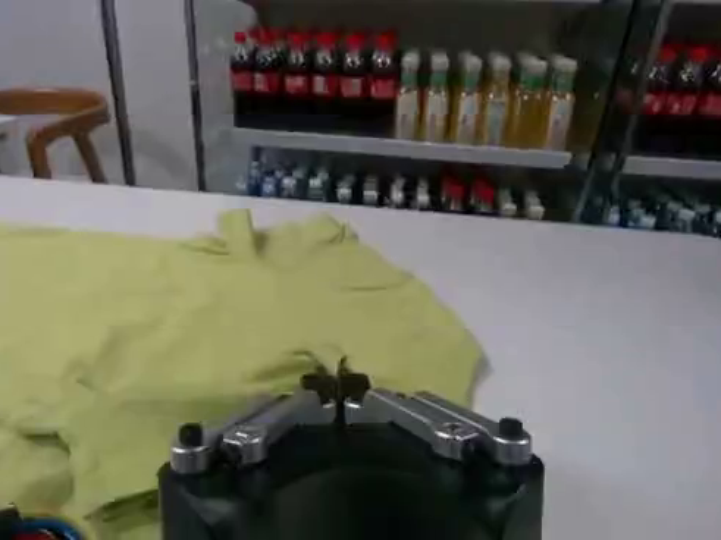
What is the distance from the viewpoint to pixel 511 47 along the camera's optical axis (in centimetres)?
145.3

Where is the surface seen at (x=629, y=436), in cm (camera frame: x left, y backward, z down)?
(-14.4, -27.0, 9.0)

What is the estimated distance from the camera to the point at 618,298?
0.412 m

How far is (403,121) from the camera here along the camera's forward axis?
1.241 meters

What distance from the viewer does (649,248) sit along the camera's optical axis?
1.689ft

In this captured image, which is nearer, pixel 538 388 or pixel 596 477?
pixel 596 477

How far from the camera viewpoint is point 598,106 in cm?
110.3

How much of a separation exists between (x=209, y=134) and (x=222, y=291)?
984mm

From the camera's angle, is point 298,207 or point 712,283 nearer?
point 712,283

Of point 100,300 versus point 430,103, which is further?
point 430,103

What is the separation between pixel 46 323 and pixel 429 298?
28.2 cm

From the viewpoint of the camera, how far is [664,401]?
0.984ft

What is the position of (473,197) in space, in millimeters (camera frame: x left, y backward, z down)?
(-292, -1301, -189)

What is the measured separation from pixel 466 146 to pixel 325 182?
38.9 cm

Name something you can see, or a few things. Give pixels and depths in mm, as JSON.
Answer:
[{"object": "T-shirt", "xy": [99, 323], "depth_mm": 328}]

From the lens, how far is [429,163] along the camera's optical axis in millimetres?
1460

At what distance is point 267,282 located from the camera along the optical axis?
39.8 cm

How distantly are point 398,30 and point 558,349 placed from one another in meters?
1.347
